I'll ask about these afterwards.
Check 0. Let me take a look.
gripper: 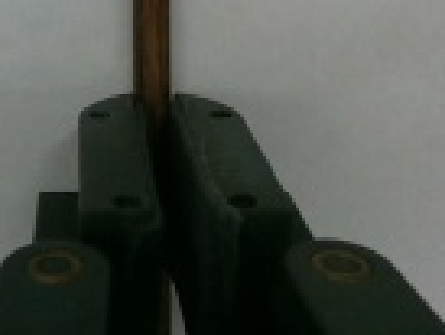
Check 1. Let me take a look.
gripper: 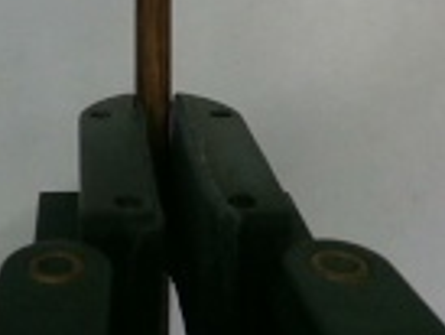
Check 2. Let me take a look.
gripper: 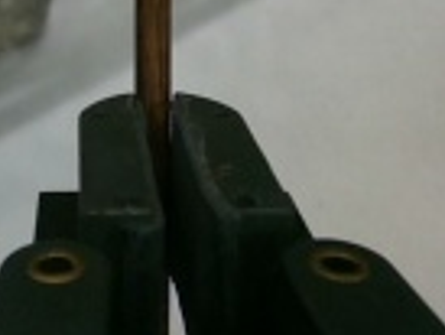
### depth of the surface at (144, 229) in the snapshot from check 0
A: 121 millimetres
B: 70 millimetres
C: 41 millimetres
B

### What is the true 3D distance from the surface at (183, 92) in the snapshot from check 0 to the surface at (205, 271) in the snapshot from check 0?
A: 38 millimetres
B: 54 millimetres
A

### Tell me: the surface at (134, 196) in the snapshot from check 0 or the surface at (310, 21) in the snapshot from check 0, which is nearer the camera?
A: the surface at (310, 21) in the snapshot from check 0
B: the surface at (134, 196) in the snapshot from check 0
B

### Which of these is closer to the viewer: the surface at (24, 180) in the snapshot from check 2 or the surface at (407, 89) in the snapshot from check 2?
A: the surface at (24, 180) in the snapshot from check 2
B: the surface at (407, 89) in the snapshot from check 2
A

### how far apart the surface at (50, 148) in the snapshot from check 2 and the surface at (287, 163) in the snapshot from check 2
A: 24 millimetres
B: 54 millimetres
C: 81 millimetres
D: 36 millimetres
C

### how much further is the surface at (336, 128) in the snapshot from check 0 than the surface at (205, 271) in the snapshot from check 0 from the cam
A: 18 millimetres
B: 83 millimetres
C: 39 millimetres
C

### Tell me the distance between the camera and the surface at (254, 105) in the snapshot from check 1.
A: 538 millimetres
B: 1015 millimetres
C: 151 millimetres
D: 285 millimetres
C

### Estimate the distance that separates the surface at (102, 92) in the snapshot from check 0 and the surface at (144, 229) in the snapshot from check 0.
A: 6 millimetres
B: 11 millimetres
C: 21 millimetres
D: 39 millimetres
D

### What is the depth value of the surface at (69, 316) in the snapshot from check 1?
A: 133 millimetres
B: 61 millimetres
B

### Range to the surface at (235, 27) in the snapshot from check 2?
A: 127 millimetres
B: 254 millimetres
B

